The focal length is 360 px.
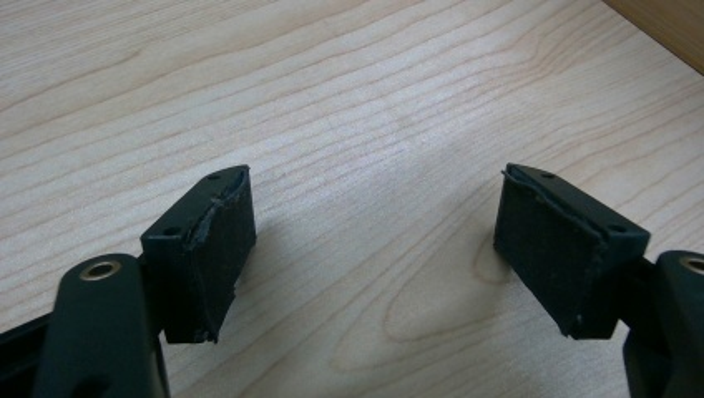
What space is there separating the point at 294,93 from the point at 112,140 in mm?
62

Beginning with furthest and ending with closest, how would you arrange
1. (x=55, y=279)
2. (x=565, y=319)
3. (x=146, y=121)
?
(x=146, y=121), (x=55, y=279), (x=565, y=319)

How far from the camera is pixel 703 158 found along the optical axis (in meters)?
0.116

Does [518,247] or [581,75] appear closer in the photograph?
[518,247]

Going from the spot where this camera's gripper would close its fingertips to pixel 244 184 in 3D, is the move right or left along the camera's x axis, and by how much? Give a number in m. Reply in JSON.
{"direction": "left", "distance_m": 0.035}

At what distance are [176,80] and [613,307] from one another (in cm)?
14.1

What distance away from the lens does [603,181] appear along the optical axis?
0.368 feet

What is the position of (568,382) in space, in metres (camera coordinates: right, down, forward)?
(0.053, 0.045, 0.088)

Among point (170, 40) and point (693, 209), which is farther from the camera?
point (170, 40)

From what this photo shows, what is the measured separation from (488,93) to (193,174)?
0.103 metres

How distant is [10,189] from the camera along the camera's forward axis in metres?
0.109

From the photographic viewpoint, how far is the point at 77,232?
10.4 centimetres

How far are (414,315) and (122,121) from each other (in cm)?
11.3

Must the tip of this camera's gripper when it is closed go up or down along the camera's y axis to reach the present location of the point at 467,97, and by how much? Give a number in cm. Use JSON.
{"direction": "up", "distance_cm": 3.8}

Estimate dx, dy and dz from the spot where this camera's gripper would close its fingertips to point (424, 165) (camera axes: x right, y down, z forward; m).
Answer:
(0.013, -0.013, 0.003)

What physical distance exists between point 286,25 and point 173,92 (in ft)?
0.165

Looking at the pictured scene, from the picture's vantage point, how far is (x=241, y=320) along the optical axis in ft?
0.307

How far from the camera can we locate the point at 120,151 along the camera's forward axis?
116 millimetres

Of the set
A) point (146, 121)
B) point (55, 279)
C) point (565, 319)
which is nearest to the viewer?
point (565, 319)

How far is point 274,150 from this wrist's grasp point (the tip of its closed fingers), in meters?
0.039

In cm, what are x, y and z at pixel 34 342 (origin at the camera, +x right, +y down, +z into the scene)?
(-5.0, 2.2, 5.6)

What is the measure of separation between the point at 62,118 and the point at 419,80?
0.123 meters

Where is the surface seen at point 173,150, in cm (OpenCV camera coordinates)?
(-5.8, -1.6, 11.6)

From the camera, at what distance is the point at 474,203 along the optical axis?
0.109 m

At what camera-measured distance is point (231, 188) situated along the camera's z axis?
79 millimetres

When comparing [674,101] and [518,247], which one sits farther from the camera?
[674,101]

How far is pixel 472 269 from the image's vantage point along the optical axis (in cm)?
10.0
